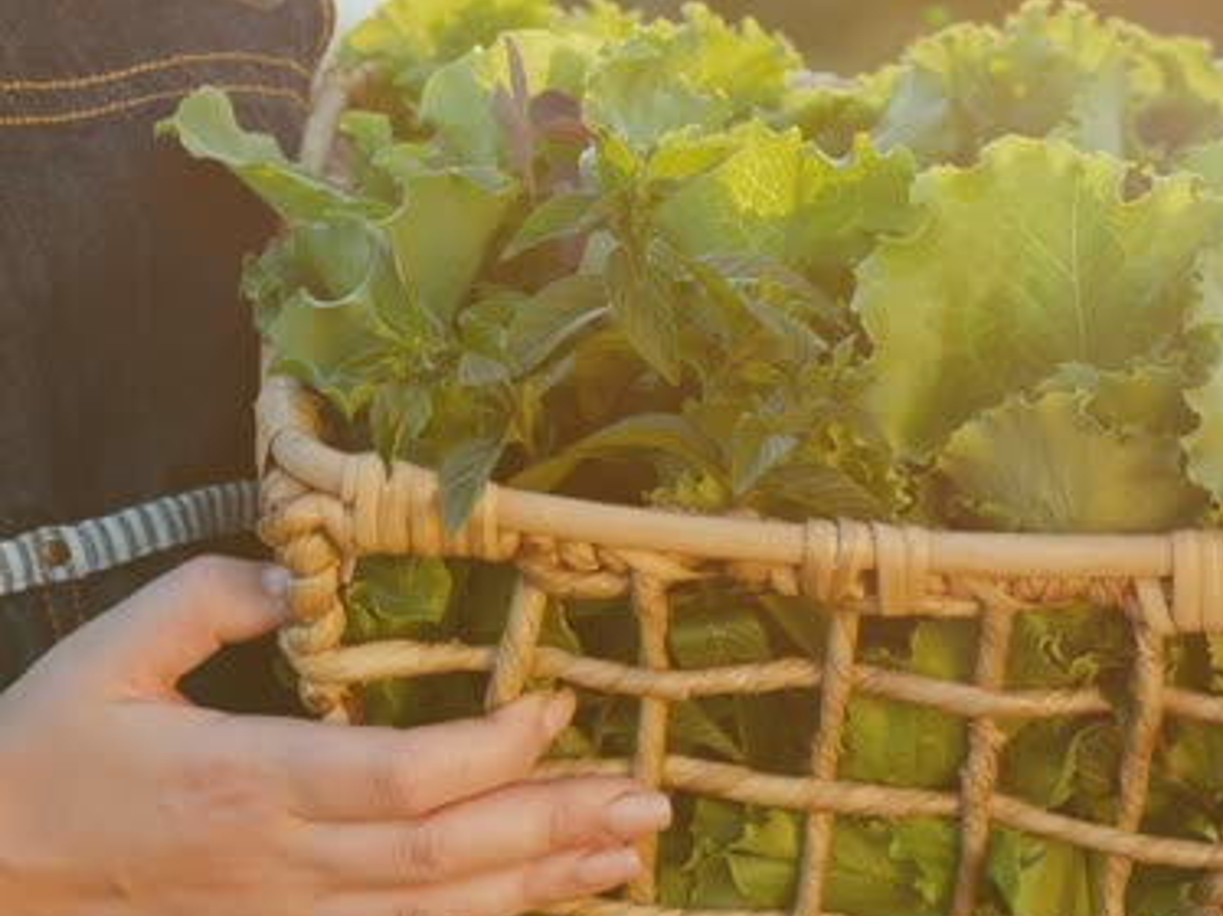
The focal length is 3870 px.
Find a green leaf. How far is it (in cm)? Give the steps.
Location: (1021, 282)
Edge pixels: (874, 361), (1195, 191)
Size in the image = √((1195 - 874)² + (361 - 191)²) = 363 px
Actual size ≈ 8.7 cm
Distance from the camera = focal length × actual size / size in the image = 3870 × 8.7 / 363 = 92.8 cm
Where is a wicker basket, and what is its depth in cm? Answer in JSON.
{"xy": [858, 590], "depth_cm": 88.0}
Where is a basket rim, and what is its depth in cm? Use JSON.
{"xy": [799, 534], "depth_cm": 87.5}
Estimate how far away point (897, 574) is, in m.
0.874
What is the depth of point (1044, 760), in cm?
93.1
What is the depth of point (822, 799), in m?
0.912
